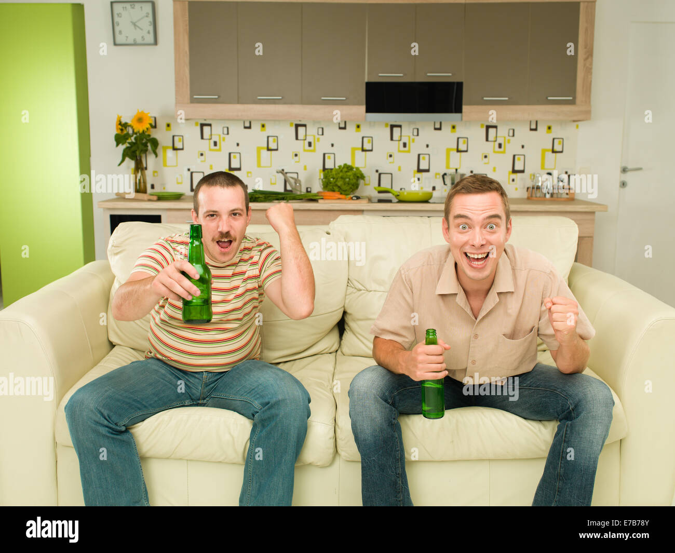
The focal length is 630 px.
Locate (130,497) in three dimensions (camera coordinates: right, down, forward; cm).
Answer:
(-54, 58, 164)

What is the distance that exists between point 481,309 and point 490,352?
125mm

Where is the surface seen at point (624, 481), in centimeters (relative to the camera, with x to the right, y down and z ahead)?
(85, 60, 186)

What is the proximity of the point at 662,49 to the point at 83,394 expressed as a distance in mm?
4542

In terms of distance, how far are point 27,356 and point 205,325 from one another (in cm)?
50

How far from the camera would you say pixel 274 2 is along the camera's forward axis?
424 cm

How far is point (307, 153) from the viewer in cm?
469

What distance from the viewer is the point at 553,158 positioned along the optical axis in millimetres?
4684

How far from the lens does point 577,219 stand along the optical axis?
4.08 meters

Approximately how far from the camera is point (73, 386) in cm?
190

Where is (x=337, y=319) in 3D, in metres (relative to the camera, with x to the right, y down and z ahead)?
(0.00, 0.16, 2.29)

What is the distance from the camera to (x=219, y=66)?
14.1 ft

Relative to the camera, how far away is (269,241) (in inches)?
89.4

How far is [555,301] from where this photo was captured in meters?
1.60

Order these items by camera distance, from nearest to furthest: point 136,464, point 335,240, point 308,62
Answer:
point 136,464
point 335,240
point 308,62

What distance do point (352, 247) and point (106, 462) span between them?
3.65 feet

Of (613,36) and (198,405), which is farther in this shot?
(613,36)

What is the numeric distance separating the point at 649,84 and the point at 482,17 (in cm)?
137

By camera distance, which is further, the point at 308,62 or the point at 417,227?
the point at 308,62

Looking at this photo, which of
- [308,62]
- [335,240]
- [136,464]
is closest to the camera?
[136,464]

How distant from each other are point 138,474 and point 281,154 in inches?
132

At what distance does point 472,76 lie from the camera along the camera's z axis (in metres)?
4.27

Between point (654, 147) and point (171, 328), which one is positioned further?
point (654, 147)
